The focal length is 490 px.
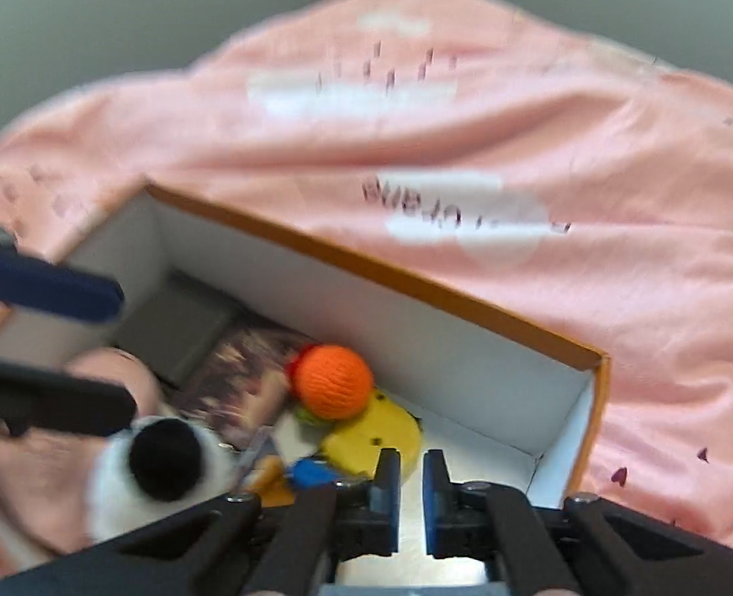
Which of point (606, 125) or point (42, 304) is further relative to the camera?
point (606, 125)

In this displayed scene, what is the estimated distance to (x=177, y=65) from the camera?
1.42 metres

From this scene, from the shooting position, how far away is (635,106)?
37.2 centimetres

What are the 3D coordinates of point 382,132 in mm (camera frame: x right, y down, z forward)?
(12, -141, 409)

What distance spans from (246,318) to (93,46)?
4.295ft

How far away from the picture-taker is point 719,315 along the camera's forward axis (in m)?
0.29

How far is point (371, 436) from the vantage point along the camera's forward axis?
0.28m

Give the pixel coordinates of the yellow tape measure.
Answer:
(375,440)

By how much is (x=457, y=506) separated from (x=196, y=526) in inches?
2.04

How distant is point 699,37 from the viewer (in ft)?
4.05

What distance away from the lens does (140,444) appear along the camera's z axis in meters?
0.19

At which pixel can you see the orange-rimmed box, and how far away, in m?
(395, 285), 0.237 m

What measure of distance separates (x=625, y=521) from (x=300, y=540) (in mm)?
56

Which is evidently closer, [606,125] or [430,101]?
[606,125]

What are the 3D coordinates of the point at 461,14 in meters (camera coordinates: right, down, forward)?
(0.153, -0.499, 0.755)

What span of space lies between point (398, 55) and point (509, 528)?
67.4 centimetres

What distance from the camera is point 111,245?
0.968ft

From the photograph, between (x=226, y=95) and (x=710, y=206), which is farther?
(x=226, y=95)

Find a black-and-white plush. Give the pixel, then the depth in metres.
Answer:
(167, 470), 0.189 metres

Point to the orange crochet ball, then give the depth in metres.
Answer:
[334, 381], 0.271 metres

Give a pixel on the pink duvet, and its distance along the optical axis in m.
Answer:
(652,175), 0.353 m

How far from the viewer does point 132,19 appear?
1.19 metres
